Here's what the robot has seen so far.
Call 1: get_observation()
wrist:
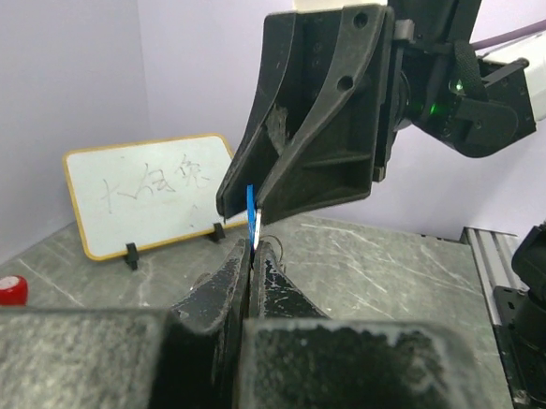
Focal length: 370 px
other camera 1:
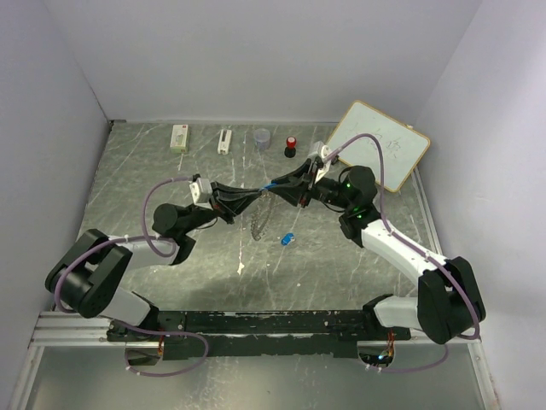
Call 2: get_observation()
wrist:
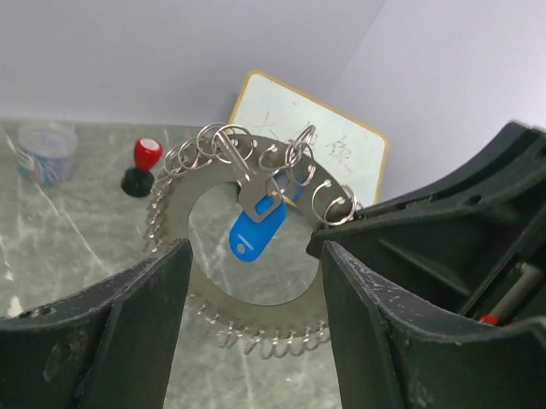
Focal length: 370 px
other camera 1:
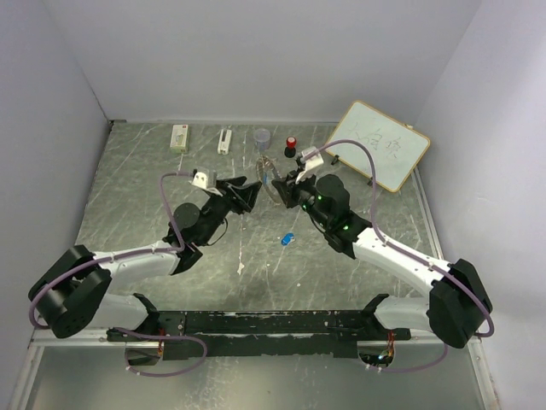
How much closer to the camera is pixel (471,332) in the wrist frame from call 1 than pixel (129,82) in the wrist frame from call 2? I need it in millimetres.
106
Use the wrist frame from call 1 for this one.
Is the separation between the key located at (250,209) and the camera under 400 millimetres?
Yes.
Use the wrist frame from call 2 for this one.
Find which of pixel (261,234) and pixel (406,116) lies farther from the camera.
pixel (406,116)
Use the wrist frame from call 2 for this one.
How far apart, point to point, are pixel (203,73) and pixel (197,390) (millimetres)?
512
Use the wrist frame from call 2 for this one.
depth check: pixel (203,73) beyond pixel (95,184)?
Yes.
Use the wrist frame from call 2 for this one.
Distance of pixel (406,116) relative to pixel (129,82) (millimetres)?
518
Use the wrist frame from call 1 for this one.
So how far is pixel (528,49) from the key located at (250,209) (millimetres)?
267
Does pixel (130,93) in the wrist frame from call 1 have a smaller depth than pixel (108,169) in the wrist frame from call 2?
No.
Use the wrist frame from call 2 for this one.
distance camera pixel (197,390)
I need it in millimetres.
339
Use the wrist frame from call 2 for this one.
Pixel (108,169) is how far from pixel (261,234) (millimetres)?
387
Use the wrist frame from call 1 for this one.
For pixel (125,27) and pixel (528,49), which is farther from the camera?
pixel (125,27)
